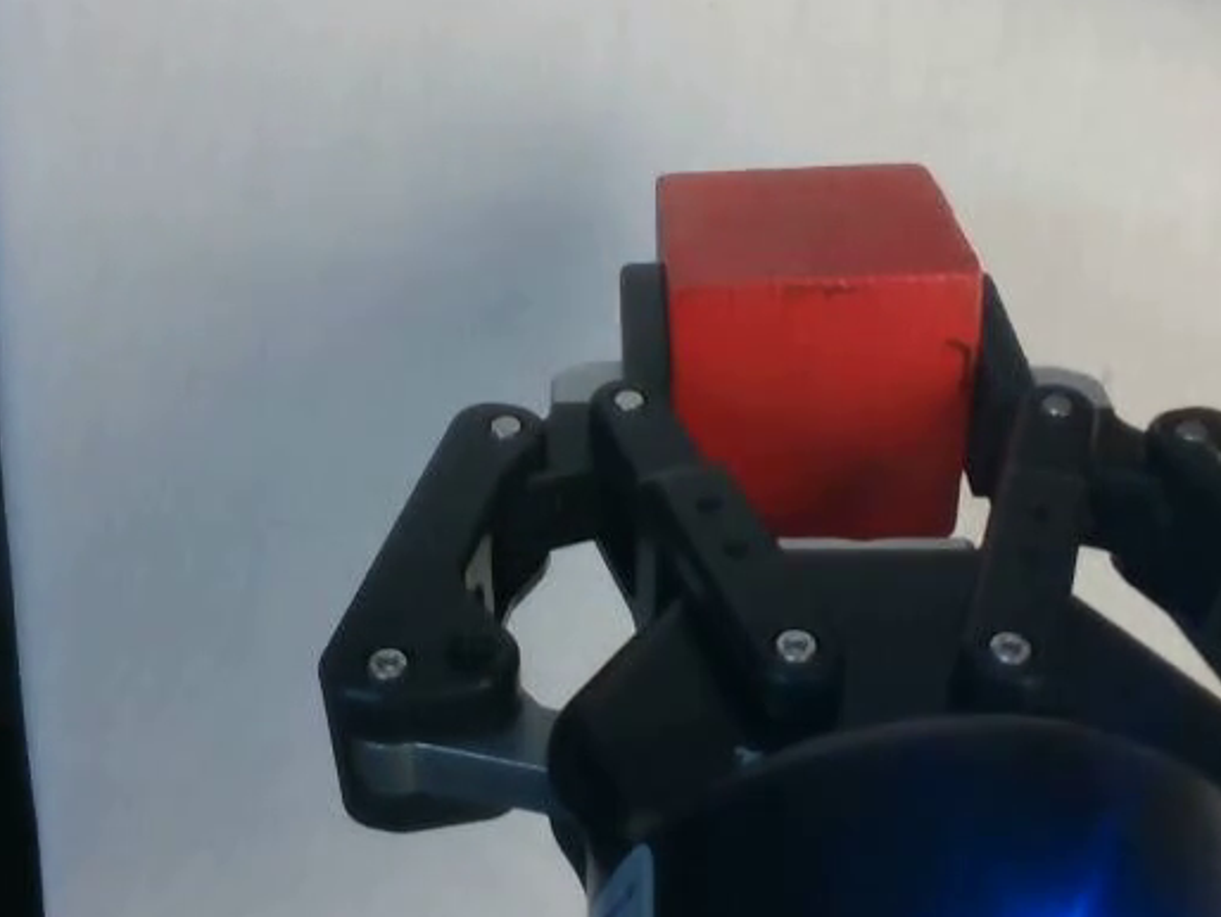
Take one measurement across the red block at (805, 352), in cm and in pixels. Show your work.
Physical size ≈ 4.1 cm
Edge pixels: (671, 352), (977, 352)
Apparent size = 977 - 671 = 306 px
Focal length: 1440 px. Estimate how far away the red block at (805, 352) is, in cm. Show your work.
Distance = focal length × physical size / apparent size = 1440 × 4.1 / 306 = 19.3 cm
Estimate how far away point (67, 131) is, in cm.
35.6
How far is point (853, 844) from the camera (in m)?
0.11
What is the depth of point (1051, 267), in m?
0.38
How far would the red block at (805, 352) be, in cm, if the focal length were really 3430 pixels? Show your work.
Distance = focal length × physical size / apparent size = 3430 × 4.1 / 306 = 46.0 cm
